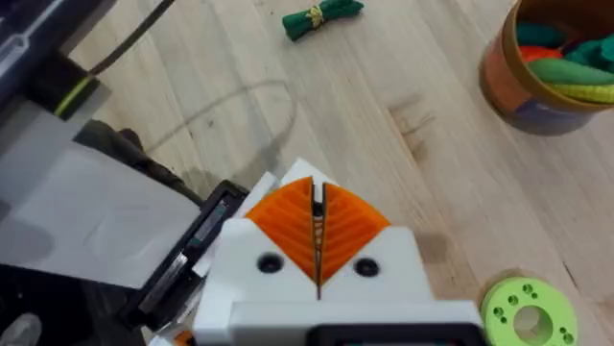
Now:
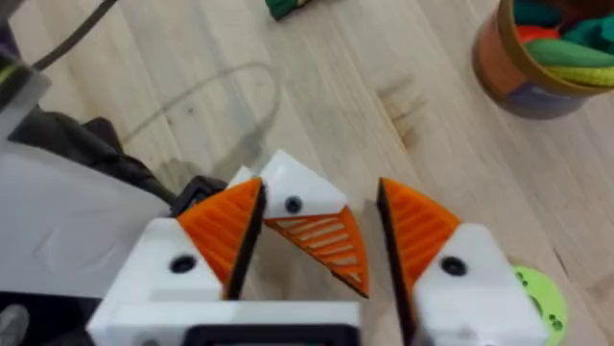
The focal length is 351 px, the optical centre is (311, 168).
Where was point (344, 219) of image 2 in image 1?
moved
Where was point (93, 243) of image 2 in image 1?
[131, 234]
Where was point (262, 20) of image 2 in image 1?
[278, 40]
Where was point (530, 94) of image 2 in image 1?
[535, 111]
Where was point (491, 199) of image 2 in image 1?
[500, 212]
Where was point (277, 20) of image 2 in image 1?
[293, 41]
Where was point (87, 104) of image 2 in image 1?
[115, 117]
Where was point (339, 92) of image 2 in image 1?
[351, 108]
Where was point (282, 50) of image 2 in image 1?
[298, 68]
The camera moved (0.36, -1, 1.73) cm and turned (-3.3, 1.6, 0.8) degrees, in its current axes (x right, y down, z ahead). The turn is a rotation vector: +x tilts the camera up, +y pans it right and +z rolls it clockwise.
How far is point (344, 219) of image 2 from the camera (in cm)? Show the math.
In image 1: it moved, so can't triangulate
Estimated depth ~ 21.1 cm
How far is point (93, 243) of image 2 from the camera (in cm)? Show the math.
In image 1: (131, 234)
Lens distortion: small
Without the rotation = (131, 234) rotated by (3.3, -1.6, -0.8) degrees = (121, 217)
Shift in x = 121 - 93 = 28 px
Pixels from centre = 121 - 311 = -190 px
Depth = (focal length * move right - pixels from centre * move ahead) / shift = (351 * 0.36 - (-190) * 1.73) / 28 = (126.36 - (-328.7)) / 28 = 455.06 / 28 = 16.3 cm
